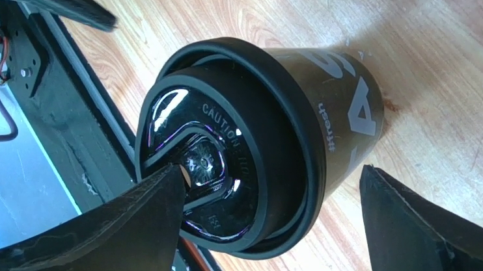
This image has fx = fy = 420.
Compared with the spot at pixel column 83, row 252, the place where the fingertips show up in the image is higher.
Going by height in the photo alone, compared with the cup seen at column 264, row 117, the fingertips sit lower.
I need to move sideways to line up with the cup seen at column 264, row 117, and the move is 2 mm to the left.
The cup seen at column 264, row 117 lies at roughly 139 mm from the camera.
